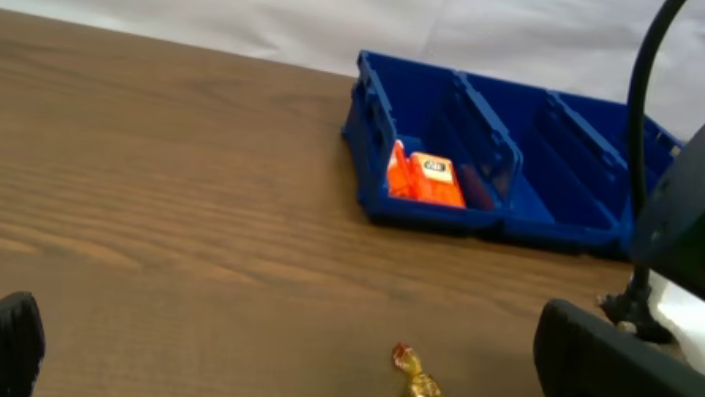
Q1. How far forward until the jaws are level with the gold candy near x=419, y=391? Write "can't see it" for anything that's not in the picture.
A1. Approx. 115 millimeters

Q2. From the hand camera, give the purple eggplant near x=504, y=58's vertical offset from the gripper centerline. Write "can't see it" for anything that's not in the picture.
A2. can't see it

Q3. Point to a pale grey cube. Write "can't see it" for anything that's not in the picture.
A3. can't see it

